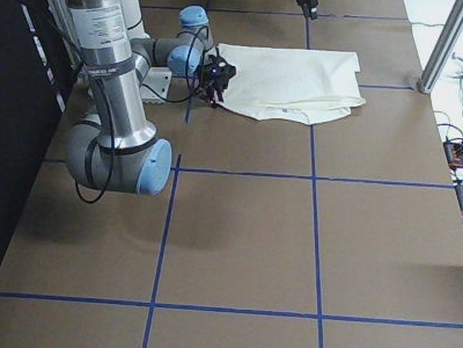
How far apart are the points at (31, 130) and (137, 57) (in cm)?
43.7
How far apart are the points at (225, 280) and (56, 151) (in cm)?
65.2
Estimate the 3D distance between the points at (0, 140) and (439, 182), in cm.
120.8
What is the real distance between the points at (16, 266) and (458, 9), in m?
1.36
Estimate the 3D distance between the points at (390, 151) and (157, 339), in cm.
85.3
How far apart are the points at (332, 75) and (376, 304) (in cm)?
78.0
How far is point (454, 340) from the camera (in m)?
0.97
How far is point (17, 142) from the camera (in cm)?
120.2
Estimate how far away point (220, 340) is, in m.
0.97
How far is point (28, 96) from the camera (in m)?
1.24
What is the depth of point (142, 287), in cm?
105.0
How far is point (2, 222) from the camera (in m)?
1.16
